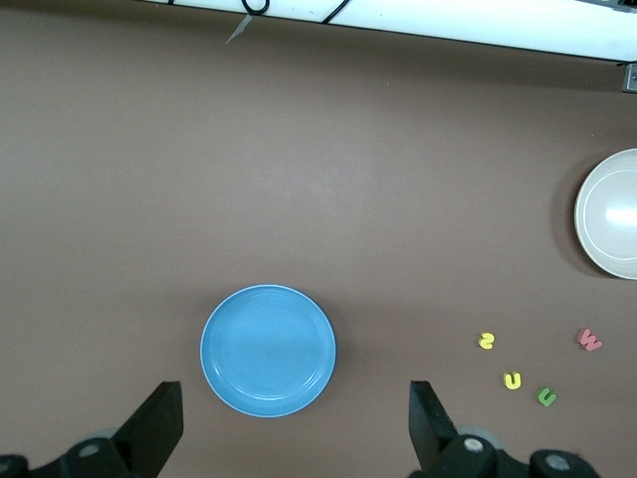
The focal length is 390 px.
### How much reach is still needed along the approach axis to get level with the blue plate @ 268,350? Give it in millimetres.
410 millimetres

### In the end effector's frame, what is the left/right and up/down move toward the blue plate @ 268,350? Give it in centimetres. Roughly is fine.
left 7 centimetres; down 14 centimetres

